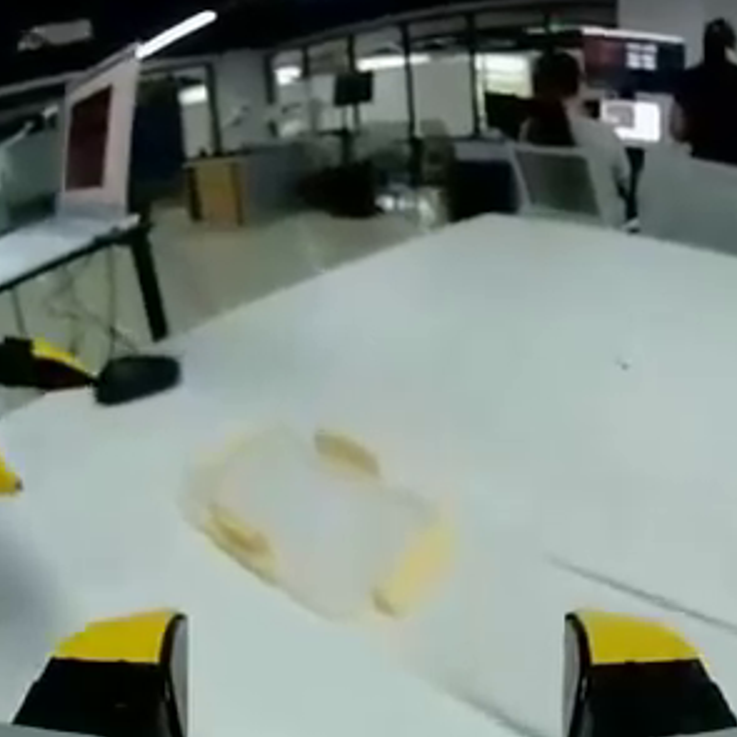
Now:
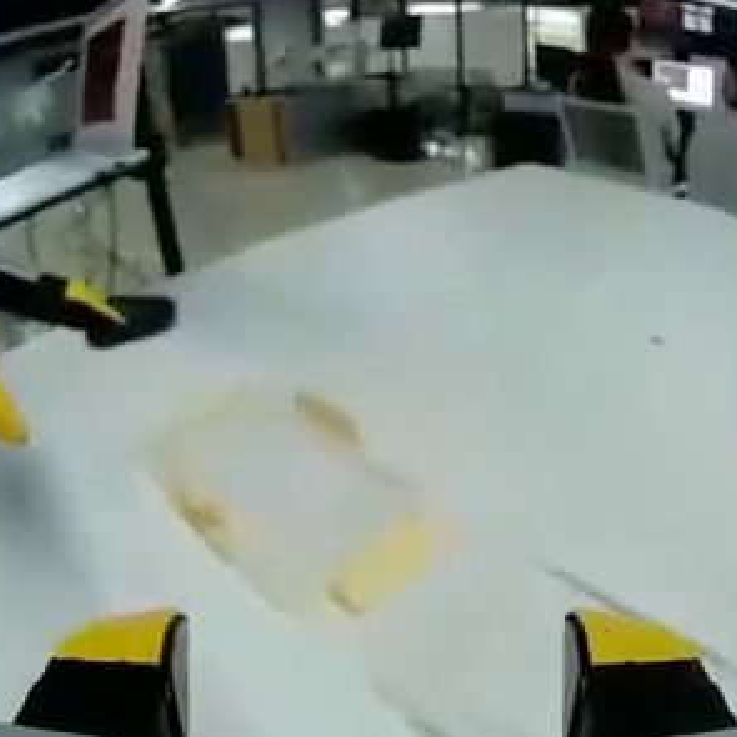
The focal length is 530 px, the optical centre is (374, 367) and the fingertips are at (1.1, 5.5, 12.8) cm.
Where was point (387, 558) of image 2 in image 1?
[415, 567]
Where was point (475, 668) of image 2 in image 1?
[506, 650]
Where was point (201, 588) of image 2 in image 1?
[249, 606]
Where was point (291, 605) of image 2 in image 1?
[332, 613]
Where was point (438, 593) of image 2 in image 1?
[464, 591]
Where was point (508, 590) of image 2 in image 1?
[525, 584]
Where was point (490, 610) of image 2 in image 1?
[512, 602]
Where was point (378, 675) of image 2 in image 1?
[418, 667]
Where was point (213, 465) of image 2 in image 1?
[251, 501]
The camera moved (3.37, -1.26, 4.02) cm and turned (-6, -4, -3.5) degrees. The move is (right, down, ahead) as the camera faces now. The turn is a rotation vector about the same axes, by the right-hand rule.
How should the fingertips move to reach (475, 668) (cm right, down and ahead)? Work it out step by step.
Match in image 1: (506, 650)
Lens distortion: noticeable, but triangulation still works here
Without the rotation = (506, 650) rotated by (6, 4, 3.5) degrees = (523, 595)
Parallax in y = 595 - 668 = -73 px
Pixels from centre = 595 - 367 = 228 px
Depth = (focal length · move down - pixels from centre · move ahead) / parallax = (530 · (-1.26) - 228 · 4.02) / (-73) = (-667.8 - 916.56) / (-73) = -1584.36 / (-73) = 21.7 cm
Right of the camera ≈ 4.7 cm
Down from the camera ≈ 14.2 cm
From the fingertips = (right, down, depth) - fingertips = (4.7, 14.2, 21.7) - (1.1, 5.5, 12.8) = (3.6, 8.7, 8.9) cm
Between the fingers? no
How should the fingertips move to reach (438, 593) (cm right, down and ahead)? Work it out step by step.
Match in image 1: (464, 591)
Lens distortion: noticeable, but triangulation still works here
Without the rotation = (464, 591) rotated by (6, 4, 3.5) degrees = (486, 537)
Parallax in y = 537 - 593 = -56 px
Pixels from centre = 537 - 367 = 170 px
Depth = (focal length · move down - pixels from centre · move ahead) / parallax = (530 · (-1.26) - 170 · 4.02) / (-56) = (-667.8 - 683.4) / (-56) = -1351.2 / (-56) = 24.1 cm
Right of the camera ≈ 3.1 cm
Down from the camera ≈ 11.1 cm
From the fingertips = (right, down, depth) - fingertips = (3.1, 11.1, 24.1) - (1.1, 5.5, 12.8) = (2.0, 5.6, 11.3) cm
Between the fingers? no
